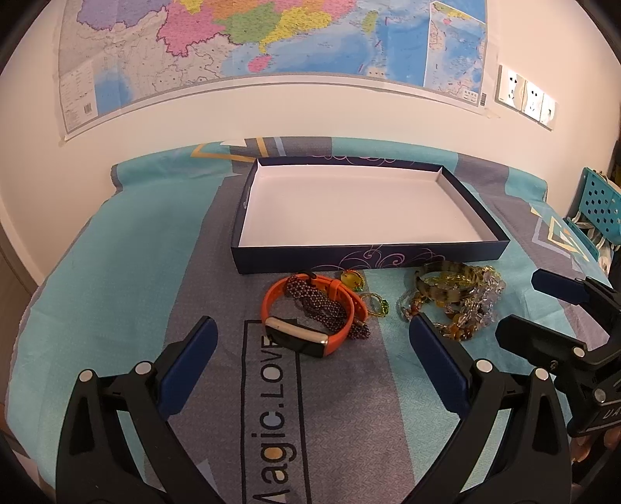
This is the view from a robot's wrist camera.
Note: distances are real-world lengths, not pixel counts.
### Distance, point <434, 77> to point <467, 230>? A rough figure will do. Tell me briefly.
Just about 28 centimeters.

### Distance, point <373, 214> to point <372, 185>? A rough figure will do. Tell me briefly.
Just about 7 centimeters.

### Distance, point <450, 340> to point <343, 61>? A rough figure will do. Tell me briefly.
Just about 39 centimeters.

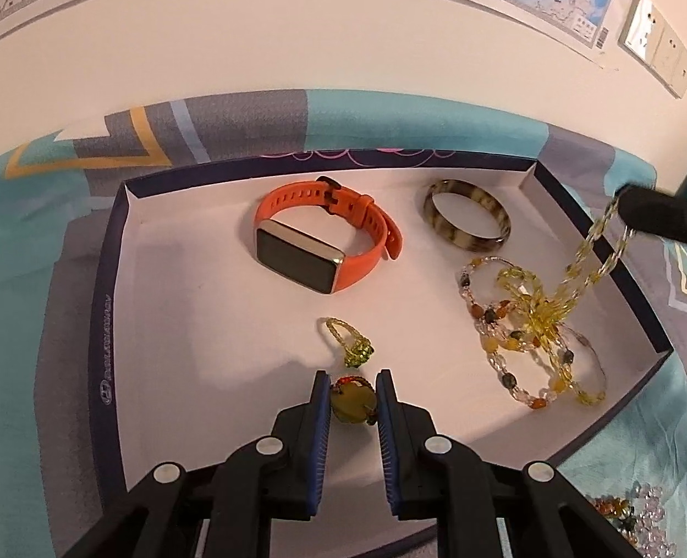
### Distance, point <331, 66> to point <544, 110>? A rough figure will do. Tell me briefly.
Just about 23 centimeters.

### Distance, point <159, 122> to point <499, 315>? A rough figure will do. Tell me briefly.
Just about 24 centimeters.

### Distance, point <303, 341> to point <110, 221>? A rough figure will do. Tell me briefly.
Just about 11 centimeters.

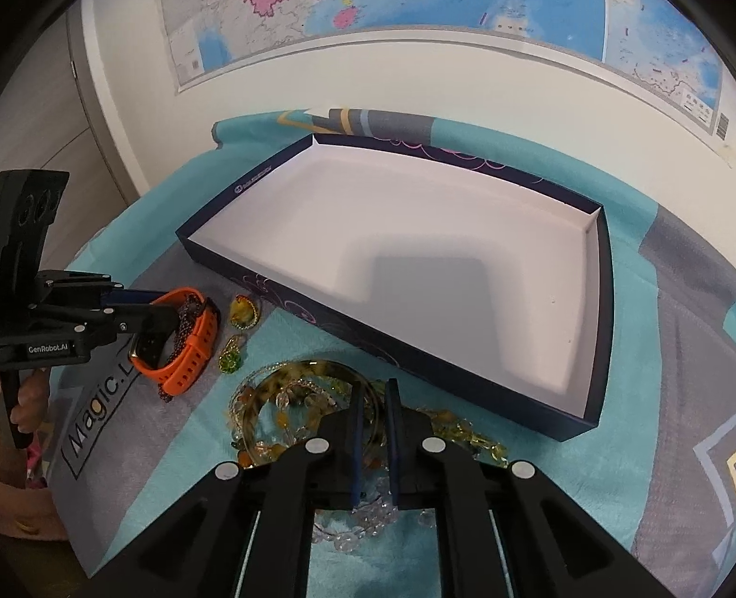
### Distance, point <135, 237> to point <252, 116>? A rough figure will do. Tell me briefly.
Just about 28 centimeters.

### Distance, point <553, 370> to point <458, 233>? A rough figure will do. Tell me briefly.
Just about 11 centimeters.

### Distance, point <178, 301> to point <140, 293>? A rough figure will do. Tell me briefly.
Just about 3 centimeters.

